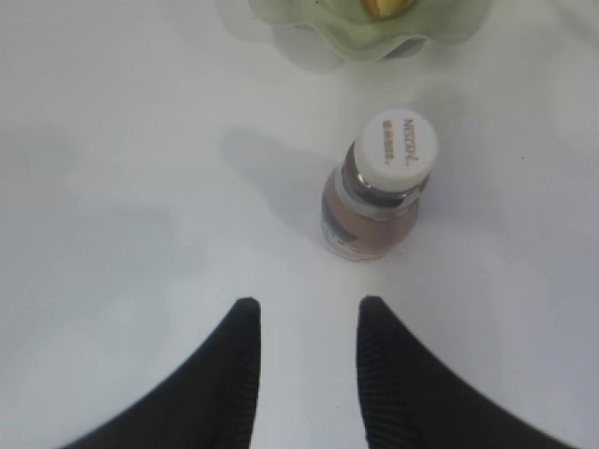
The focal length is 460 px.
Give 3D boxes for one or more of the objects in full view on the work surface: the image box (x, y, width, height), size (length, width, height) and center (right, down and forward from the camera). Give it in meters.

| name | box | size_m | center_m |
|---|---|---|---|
| glass coffee jar | [321, 109, 117, 152] | [0.045, 0.043, 0.165] | [0.037, -0.005, 0.257] |

